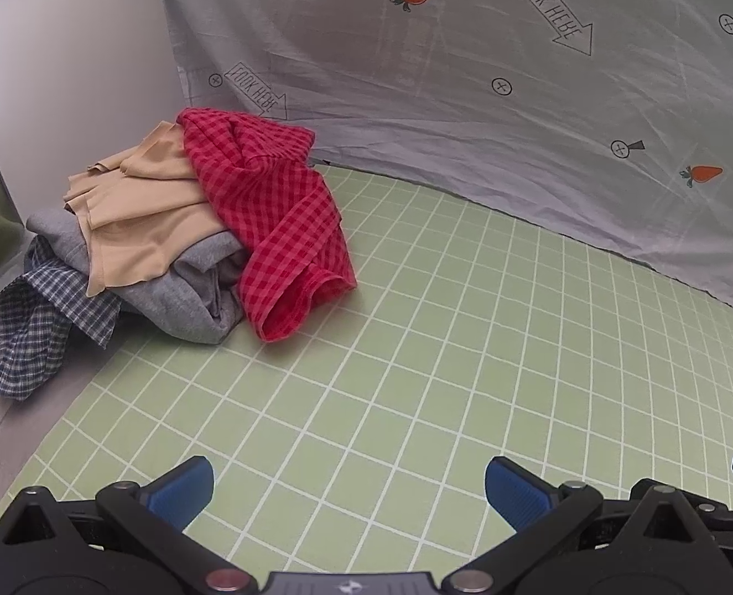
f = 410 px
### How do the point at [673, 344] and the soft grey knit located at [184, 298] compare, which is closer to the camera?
The soft grey knit located at [184, 298].

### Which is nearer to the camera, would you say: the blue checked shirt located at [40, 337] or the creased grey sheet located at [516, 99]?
The blue checked shirt.

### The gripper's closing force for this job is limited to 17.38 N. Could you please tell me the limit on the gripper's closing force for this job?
The gripper's closing force is limited to 17.38 N.

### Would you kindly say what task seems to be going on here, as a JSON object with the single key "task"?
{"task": "handling a pile of cloth items with a two-fingered gripper"}

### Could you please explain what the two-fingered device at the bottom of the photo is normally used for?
It is normally used for grasping and holding objects.

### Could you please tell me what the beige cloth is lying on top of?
The beige cloth is lying on top of a grey cloth.

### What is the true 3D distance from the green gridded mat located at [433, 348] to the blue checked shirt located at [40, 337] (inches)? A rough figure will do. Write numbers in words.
Fifteen inches.

